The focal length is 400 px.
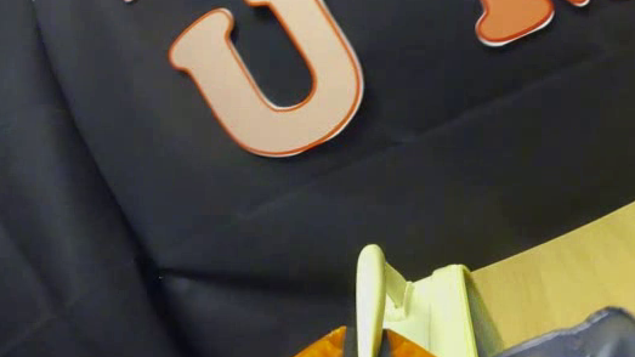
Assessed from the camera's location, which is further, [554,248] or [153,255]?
[153,255]

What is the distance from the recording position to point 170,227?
2.718 ft

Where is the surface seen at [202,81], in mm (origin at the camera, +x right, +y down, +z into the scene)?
(-213, -195, 664)

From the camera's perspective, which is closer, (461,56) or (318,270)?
(461,56)

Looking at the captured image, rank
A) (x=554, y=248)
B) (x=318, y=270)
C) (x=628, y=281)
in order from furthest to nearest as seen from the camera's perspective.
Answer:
(x=318, y=270) > (x=554, y=248) > (x=628, y=281)

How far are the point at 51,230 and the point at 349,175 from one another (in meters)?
0.659

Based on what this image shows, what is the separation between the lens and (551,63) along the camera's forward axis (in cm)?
49.5

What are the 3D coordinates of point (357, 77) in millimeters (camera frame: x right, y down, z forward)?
(61, -180, 587)

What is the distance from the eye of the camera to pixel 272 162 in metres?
0.692

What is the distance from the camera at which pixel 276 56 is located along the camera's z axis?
60.8 centimetres

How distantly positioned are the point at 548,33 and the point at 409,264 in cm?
53.6

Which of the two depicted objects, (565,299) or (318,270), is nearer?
(565,299)

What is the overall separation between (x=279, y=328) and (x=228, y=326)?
0.125 m

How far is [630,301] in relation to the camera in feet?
1.310

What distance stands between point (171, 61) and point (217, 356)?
2.581 ft

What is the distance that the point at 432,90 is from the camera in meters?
0.567

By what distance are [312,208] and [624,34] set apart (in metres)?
0.652

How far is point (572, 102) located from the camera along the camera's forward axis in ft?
1.682

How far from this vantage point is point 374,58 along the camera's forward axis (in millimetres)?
567

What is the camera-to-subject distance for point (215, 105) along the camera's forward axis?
0.675 metres

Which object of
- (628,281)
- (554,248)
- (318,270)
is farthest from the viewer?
(318,270)

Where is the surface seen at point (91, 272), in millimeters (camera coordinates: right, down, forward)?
(-513, 240, 746)

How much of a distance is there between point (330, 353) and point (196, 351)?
3.030 feet
